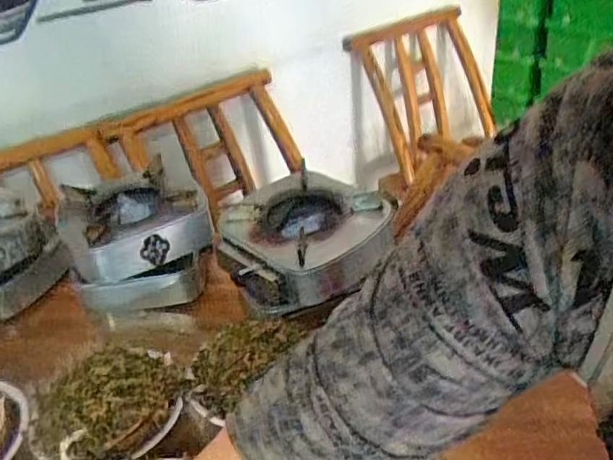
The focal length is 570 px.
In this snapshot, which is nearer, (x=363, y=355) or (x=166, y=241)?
(x=363, y=355)

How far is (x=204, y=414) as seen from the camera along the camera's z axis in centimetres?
58.1

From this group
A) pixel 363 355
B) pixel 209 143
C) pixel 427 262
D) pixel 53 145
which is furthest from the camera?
pixel 209 143

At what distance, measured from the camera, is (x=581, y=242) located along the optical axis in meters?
0.196

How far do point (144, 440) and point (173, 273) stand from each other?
0.895 feet

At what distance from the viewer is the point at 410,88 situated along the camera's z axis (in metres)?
1.701

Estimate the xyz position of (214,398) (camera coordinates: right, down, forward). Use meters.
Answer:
(-0.095, 0.173, 0.581)

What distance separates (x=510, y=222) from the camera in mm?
214

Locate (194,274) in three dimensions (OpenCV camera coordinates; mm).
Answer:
(-160, 64, 810)

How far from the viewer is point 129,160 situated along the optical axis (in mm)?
1227

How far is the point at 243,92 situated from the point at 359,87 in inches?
15.74

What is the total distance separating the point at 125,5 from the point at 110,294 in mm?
721

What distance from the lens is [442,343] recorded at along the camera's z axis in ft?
0.791

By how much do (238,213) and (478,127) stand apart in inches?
57.67

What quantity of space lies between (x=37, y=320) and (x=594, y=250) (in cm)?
79.2

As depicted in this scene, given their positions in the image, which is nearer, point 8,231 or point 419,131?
point 8,231

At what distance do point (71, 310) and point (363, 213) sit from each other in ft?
1.467

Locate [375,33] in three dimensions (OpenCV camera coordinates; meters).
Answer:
(0.197, -0.559, 1.613)

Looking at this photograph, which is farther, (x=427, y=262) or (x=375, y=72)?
(x=375, y=72)

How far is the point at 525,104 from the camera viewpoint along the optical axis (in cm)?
265.0

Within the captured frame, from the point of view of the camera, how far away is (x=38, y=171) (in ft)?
3.692

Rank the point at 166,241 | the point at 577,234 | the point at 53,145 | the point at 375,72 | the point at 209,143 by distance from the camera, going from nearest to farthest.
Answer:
the point at 577,234 → the point at 166,241 → the point at 53,145 → the point at 209,143 → the point at 375,72

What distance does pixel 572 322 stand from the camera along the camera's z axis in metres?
0.210
